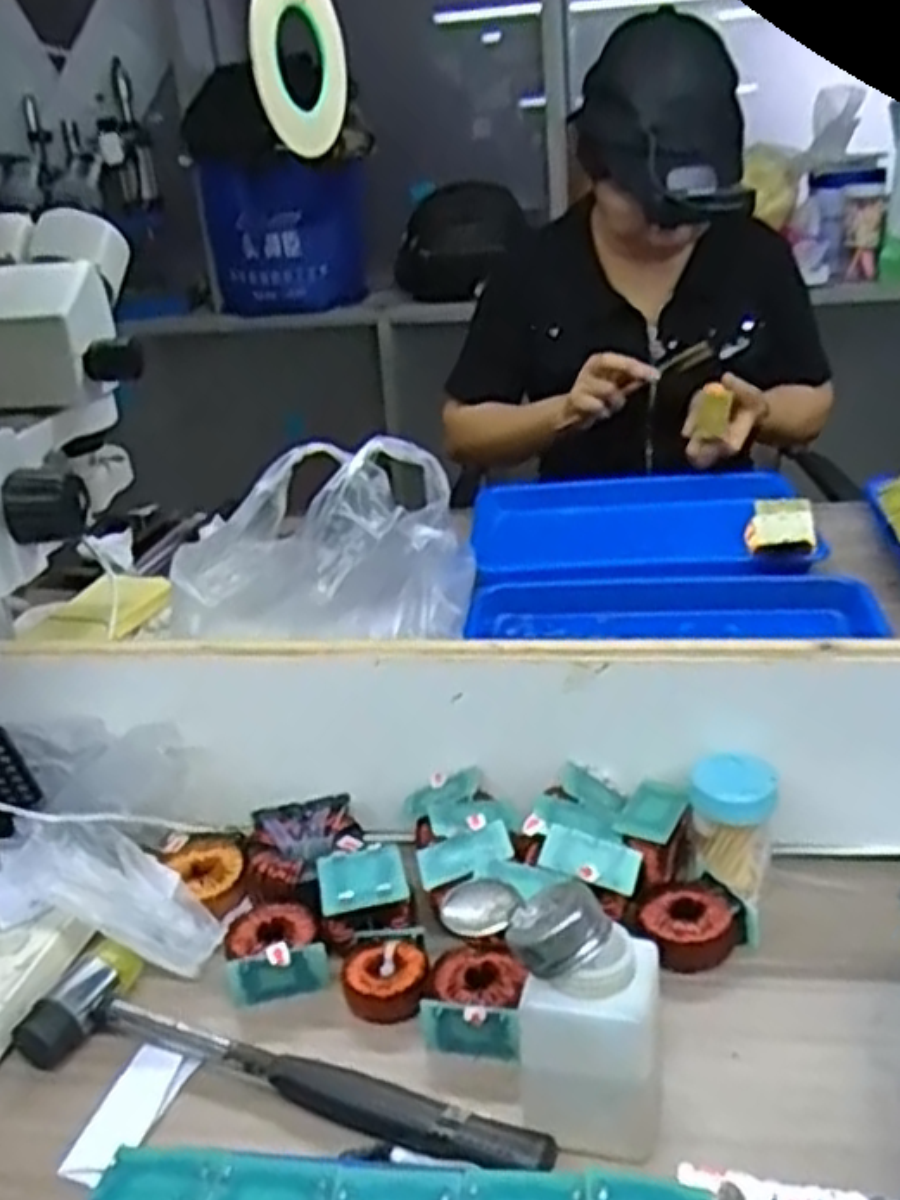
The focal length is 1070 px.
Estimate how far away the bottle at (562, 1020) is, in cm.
46.1
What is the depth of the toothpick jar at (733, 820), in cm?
58.8
